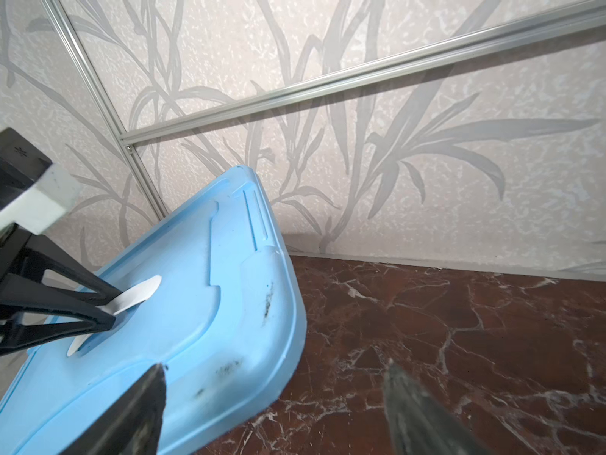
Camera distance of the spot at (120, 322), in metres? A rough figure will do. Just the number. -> 0.19
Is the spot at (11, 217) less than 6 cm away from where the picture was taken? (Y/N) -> N
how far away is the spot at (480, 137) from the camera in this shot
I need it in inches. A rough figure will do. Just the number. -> 19
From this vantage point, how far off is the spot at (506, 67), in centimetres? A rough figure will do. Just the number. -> 43
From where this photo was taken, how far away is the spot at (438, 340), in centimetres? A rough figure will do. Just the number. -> 46
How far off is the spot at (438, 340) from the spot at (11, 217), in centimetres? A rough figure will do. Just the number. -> 54
